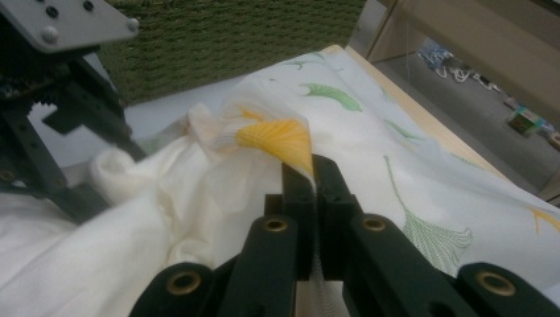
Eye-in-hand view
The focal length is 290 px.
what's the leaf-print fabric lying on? on a table with a pale wood edge
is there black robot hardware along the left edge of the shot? Yes, there's a black robot part with metal screws at the left edge.
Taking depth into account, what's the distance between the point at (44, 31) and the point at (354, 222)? 16.8 centimeters.
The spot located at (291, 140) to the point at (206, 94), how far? 27.1 centimeters.
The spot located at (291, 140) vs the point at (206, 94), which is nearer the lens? The spot located at (291, 140).
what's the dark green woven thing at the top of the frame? It looks like the side of a woven basket.
